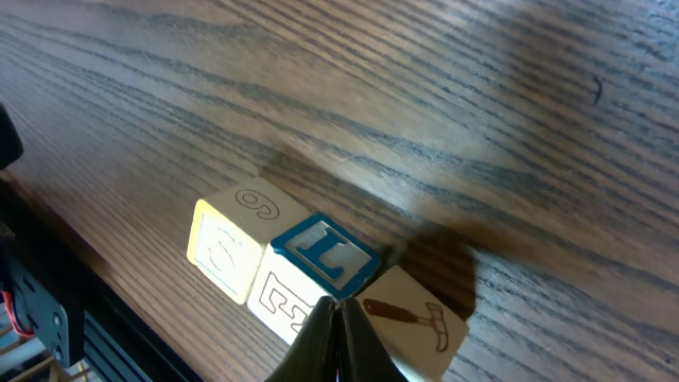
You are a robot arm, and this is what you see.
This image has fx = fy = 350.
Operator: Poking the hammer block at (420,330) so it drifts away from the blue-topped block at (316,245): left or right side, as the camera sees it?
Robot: left
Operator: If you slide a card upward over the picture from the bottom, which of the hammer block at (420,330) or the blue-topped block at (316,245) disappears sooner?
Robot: the hammer block
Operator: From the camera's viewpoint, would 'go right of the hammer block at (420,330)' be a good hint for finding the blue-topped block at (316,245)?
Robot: no
